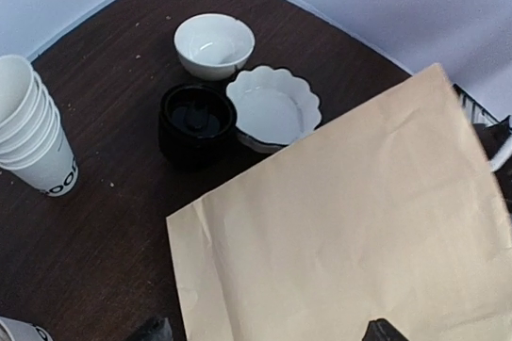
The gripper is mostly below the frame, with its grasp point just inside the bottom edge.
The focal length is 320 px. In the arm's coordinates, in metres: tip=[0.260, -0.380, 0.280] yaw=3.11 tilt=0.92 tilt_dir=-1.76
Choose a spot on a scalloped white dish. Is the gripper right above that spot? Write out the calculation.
Scalloped white dish: pixel (273, 107)
Where the gripper would land: (218, 327)
Gap right in the image ≈ 0.060 m
Gap up in the image ≈ 0.303 m
Image right, in the arm's axes = (cos(yaw), sin(yaw)) = (cos(3.11), sin(3.11)) = (-1.000, 0.032)
Image up, in the arm's axes = (-sin(yaw), cos(yaw)) = (-0.032, -1.000)
Move = gap right × image right + gap up × image up = 0.060 × (-1.000, 0.032) + 0.303 × (-0.032, -1.000) = (-0.070, -0.301) m
New position = tip + move = (0.260, -0.380) + (-0.070, -0.301) = (0.190, -0.681) m
Length of the move = √((-0.070)² + (-0.301)²) = 0.309 m
Lined up (within 0.02 m)? 0.309 ≥ 0.02, so no
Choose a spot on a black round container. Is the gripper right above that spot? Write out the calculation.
Black round container: pixel (197, 122)
Where the gripper would land: (218, 327)
Gap right in the image ≈ -0.043 m
Gap up in the image ≈ 0.221 m
Image right, in the arm's axes = (cos(yaw), sin(yaw)) = (cos(3.11), sin(3.11)) = (-1.000, 0.032)
Image up, in the arm's axes = (-sin(yaw), cos(yaw)) = (-0.032, -1.000)
Move = gap right × image right + gap up × image up = -0.043 × (-1.000, 0.032) + 0.221 × (-0.032, -1.000) = (0.036, -0.222) m
New position = tip + move = (0.260, -0.380) + (0.036, -0.222) = (0.296, -0.602) m
Length of the move = √(0.036² + (-0.222)²) = 0.225 m
Lined up (within 0.02 m)? 0.225 ≥ 0.02, so no
